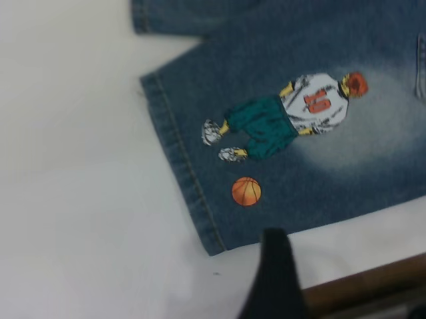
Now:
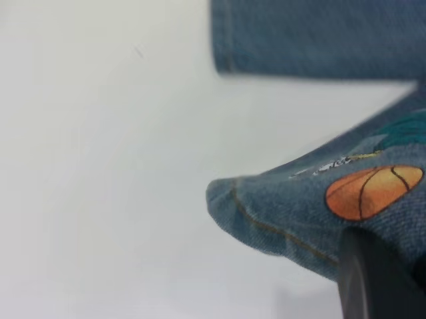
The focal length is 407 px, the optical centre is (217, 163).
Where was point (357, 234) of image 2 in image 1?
on the gripper
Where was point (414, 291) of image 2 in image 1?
on the gripper
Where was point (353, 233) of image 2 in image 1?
on the gripper
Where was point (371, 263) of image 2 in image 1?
on the gripper
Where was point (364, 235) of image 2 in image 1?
on the gripper
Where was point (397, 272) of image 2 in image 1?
on the gripper
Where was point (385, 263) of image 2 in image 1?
on the gripper
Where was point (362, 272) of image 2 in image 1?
on the gripper
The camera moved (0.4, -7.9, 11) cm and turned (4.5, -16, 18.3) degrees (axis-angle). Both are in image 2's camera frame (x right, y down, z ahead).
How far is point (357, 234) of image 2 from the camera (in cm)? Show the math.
In image 1: it moves with the camera, so can't triangulate
Estimated depth ≈ 11.9 cm
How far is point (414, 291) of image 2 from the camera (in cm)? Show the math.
In image 1: it moves with the camera, so can't triangulate
Estimated depth ≈ 9.2 cm
